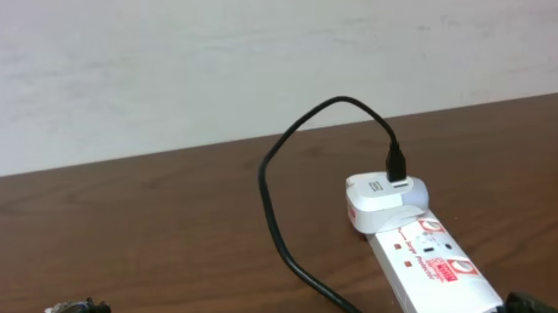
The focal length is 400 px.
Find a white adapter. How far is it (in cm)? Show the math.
Position in the image: (387, 204)
Edges: (349, 206), (427, 195)
Span in the image = √((427 - 349)² + (206 - 195)²) = 79 px
Real span ≈ 6.9 cm
Depth = focal length · real span / span in the image = 400 · 6.9 / 79 = 34.9 cm
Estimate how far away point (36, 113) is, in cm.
55.4
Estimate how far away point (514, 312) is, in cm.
8.5
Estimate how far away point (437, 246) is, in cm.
32.0
